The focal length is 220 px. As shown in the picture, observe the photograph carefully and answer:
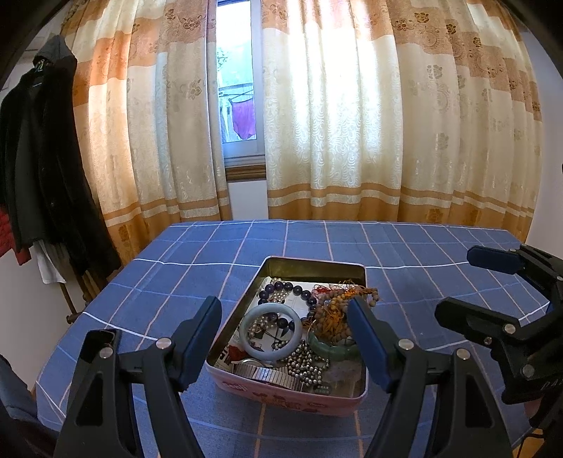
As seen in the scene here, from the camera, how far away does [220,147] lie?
2.590 feet

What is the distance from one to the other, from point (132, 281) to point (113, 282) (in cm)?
5.3

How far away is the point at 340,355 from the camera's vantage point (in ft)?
0.619

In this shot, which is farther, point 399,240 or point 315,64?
point 315,64

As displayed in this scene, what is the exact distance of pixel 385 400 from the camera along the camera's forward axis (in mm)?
156

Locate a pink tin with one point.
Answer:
(294, 395)

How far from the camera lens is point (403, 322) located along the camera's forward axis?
246mm

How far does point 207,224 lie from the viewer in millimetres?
565

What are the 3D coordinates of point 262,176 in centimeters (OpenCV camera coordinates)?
(-8.9, -28.6, 89.3)

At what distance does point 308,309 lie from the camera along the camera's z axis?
0.287 meters

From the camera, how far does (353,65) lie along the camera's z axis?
572 mm

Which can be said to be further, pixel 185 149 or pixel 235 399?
pixel 185 149

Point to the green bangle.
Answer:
[331, 347]

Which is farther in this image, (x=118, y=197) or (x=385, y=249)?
(x=118, y=197)

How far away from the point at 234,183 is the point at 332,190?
0.420 m

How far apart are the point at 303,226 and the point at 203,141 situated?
505 millimetres

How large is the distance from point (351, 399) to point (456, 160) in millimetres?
1020

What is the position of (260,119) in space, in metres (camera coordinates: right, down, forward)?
(-0.103, -0.557, 0.862)

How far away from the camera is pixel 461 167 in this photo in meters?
0.743
